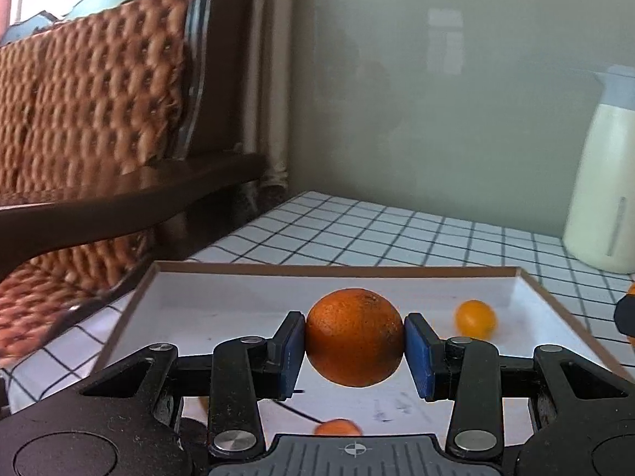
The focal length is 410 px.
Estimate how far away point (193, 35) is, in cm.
53.2
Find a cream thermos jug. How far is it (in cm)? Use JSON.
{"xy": [622, 170], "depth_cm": 43.2}
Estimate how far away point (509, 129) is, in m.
0.593
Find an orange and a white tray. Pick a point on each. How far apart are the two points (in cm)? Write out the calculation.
Orange: at (354, 336), depth ~ 12.9 cm
White tray: at (192, 306), depth ~ 32.2 cm
Gap in the image plane ~ 14.1 cm
Depth gap = 32.2 - 12.9 = 19.3 cm
Distance = sqrt(gap in the image plane**2 + depth gap**2) = sqrt(14.1**2 + 19.3**2) = 23.9 cm
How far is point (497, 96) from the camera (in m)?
0.586
